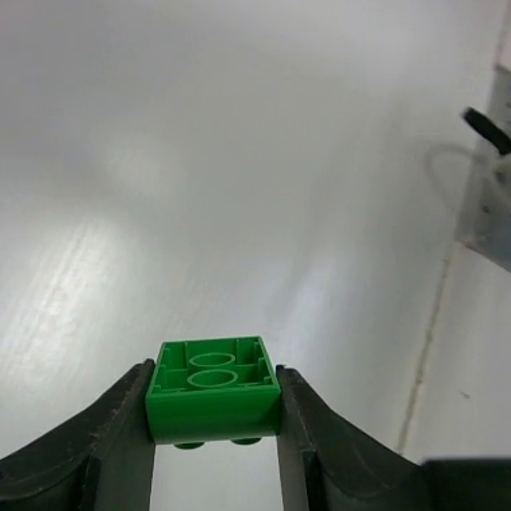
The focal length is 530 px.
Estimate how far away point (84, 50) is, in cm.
35.6
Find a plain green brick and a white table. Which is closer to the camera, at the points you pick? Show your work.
Plain green brick: at (212, 391), depth: about 12.2 cm
White table: at (8, 191), depth: about 31.9 cm
Comparison: 12.2 < 31.9
Answer: plain green brick
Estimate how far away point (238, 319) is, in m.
0.357
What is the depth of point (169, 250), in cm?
34.9
